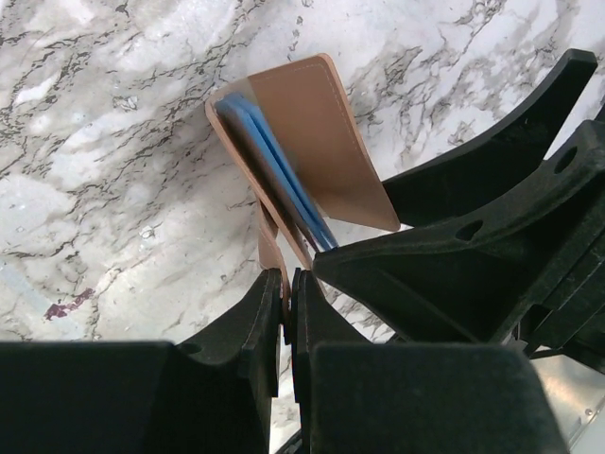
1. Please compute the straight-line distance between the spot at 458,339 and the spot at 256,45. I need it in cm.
I get 18.6cm.
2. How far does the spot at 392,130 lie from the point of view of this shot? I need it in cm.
It's 28.1cm away.
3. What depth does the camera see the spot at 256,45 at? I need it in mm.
Roughly 212mm from the viewpoint.
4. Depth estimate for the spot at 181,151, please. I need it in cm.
20.6cm.
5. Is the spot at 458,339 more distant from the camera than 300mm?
no
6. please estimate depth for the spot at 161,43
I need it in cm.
About 18.7cm.
